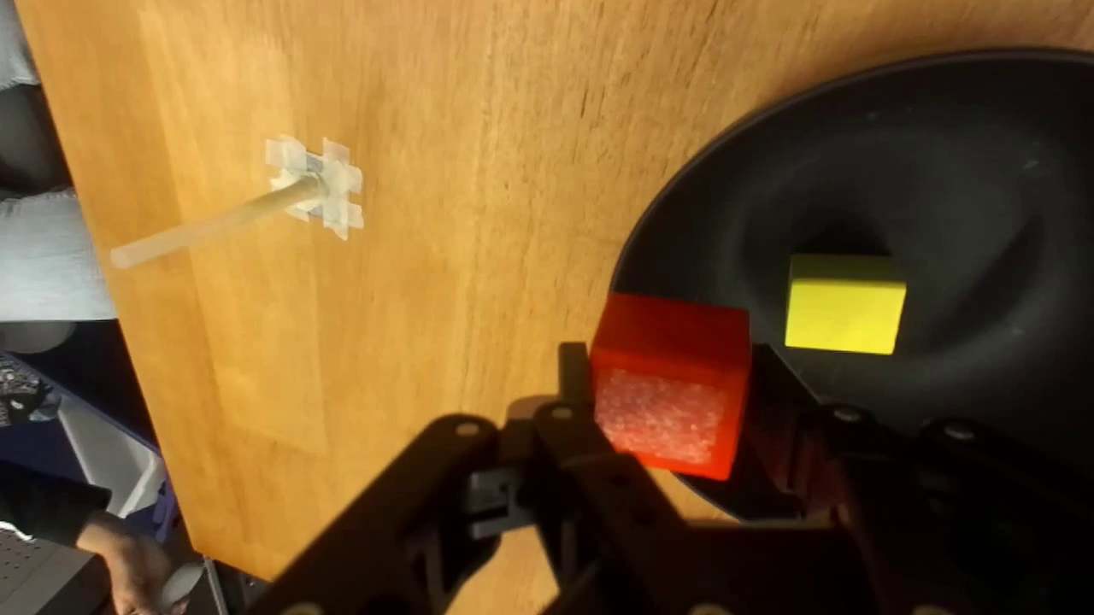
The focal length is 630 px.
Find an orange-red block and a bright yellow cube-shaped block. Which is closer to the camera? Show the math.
Orange-red block: pixel (670, 355), depth ≈ 14.4 cm
Bright yellow cube-shaped block: pixel (849, 289), depth ≈ 20.2 cm
Depths: 14.4 < 20.2
Closer: orange-red block
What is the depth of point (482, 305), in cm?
29.6
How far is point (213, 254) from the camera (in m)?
0.333
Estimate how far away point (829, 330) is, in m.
0.212
